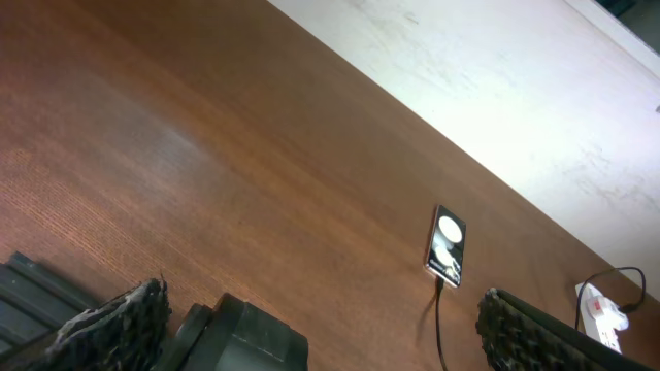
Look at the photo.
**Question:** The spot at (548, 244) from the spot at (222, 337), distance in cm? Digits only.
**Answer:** 86.8

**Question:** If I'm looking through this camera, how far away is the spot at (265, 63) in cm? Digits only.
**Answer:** 66.8

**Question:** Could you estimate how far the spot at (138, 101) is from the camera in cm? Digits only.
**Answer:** 46.3

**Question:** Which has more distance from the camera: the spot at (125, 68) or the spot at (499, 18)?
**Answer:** spot at (499, 18)

